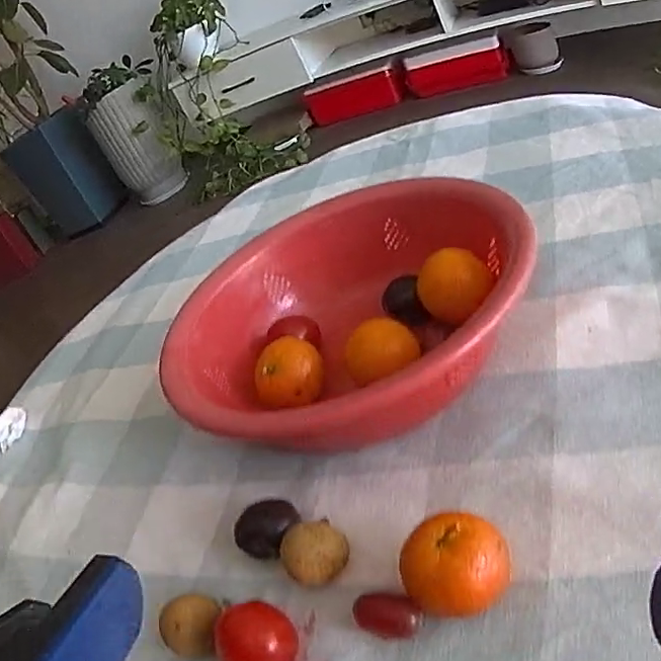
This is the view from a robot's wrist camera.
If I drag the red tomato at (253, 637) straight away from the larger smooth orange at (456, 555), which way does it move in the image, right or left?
left
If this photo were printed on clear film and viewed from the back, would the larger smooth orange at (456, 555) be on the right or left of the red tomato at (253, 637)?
left
